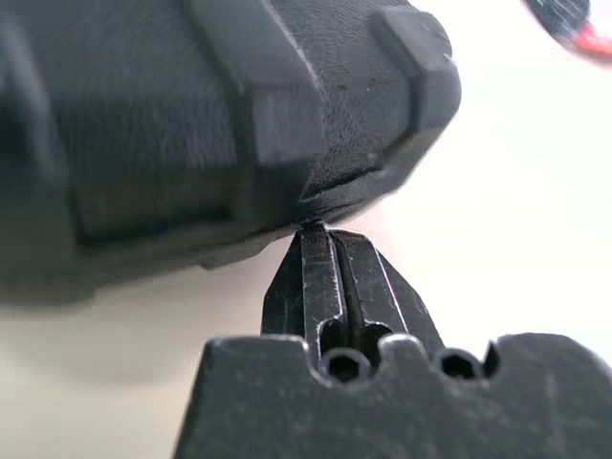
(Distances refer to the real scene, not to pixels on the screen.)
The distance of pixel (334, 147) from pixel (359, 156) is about 1.0 centimeters.
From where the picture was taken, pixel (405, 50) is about 7.7 centimeters away.
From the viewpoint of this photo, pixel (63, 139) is 6.0 centimeters away.
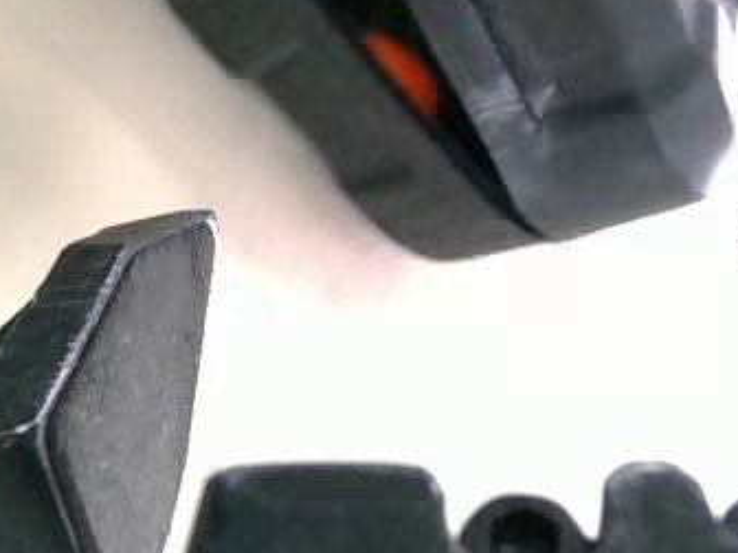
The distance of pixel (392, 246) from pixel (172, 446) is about 9.0 centimeters.
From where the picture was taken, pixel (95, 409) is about 6.8 centimeters away.
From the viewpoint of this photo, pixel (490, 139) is 13.8 centimeters away.
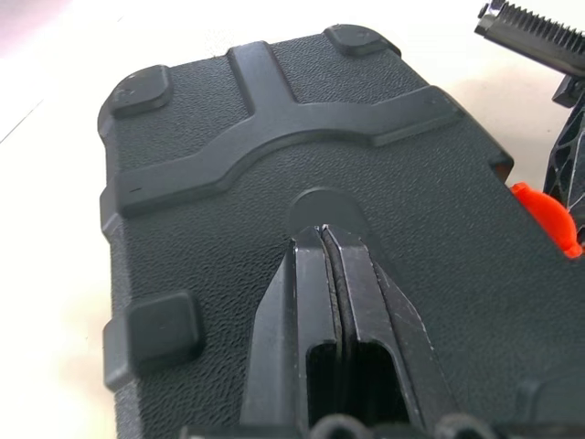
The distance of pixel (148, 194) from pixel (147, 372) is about 5.3 centimeters.
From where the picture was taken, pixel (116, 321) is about 9.2 centimeters away.
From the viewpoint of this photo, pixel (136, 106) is 13.4 centimeters away.
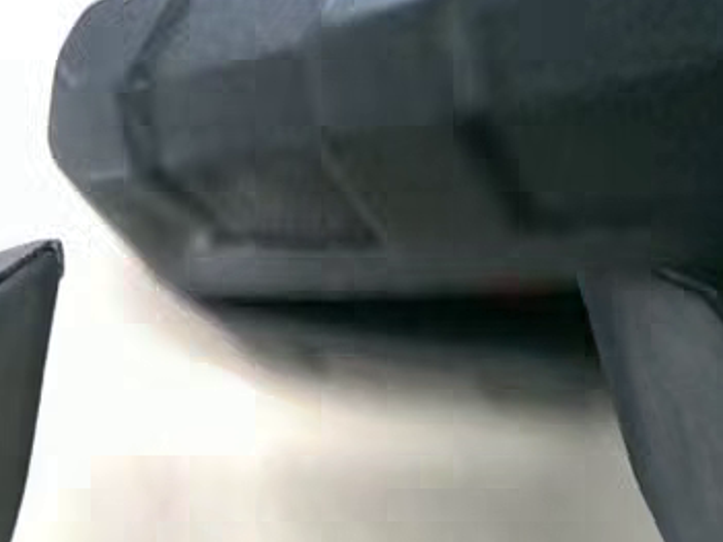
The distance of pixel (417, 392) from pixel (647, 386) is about 4.7 centimeters.
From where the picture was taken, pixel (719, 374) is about 7.8 centimeters away.
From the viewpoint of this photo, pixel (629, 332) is 9.4 centimeters away.
